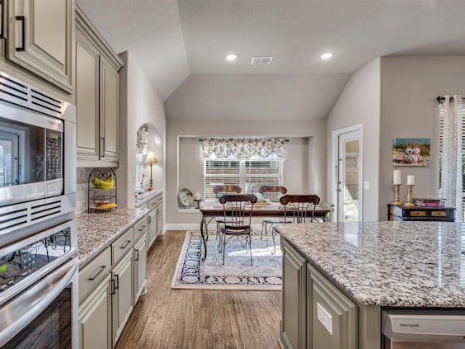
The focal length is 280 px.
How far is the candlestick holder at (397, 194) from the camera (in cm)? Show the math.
Edge pixels: (397, 184), (397, 205)
Physical size ≈ 28.5 cm
Size in pixels = 205 - 184 = 21 px
Depth = focal length · physical size / size in pixels = 280 · 28.5 / 21 = 380.0 cm
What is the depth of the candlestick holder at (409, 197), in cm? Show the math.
Edge pixels: (408, 185), (409, 206)
Physical size ≈ 29.1 cm
Size in pixels = √((409 - 408)² + (206 - 185)²) = 21 px
Depth = focal length · physical size / size in pixels = 280 · 29.1 / 21 = 388.0 cm
